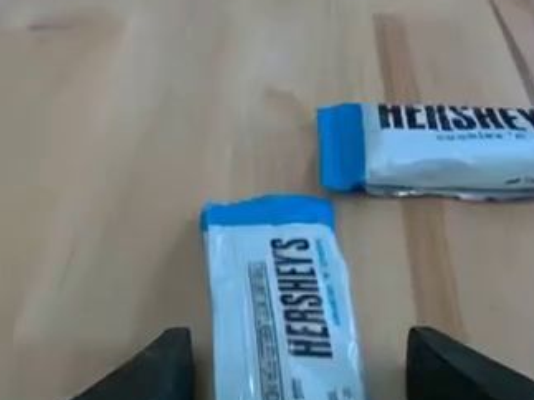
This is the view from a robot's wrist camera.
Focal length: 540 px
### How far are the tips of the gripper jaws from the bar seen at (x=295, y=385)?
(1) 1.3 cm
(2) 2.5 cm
(1)

